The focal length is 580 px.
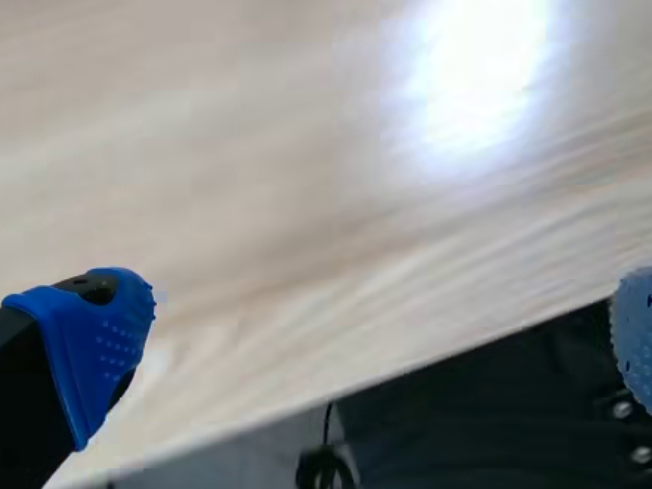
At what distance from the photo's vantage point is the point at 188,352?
191 millimetres

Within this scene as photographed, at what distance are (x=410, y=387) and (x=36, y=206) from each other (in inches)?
10.96

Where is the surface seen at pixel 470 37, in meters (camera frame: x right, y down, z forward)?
(0.053, -0.075, 0.213)

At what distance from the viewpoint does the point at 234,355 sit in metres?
0.190

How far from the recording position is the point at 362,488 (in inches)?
15.35

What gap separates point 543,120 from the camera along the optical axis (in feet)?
0.667

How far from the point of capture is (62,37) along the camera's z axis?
224 mm

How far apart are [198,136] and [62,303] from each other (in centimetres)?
13.0

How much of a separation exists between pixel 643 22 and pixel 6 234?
9.47 inches

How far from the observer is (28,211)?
20.7cm

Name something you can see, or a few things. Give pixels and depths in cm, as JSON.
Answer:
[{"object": "bench", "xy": [231, 79], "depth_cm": 21.5}]

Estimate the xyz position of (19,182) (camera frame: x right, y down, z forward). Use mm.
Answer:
(-110, -22, 210)

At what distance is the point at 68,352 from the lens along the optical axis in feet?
0.292

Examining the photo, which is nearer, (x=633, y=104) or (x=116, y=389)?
(x=116, y=389)

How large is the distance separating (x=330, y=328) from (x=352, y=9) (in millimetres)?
119

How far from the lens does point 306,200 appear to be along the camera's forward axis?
201mm

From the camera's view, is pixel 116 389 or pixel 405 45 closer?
pixel 116 389

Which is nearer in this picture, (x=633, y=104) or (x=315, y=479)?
(x=633, y=104)
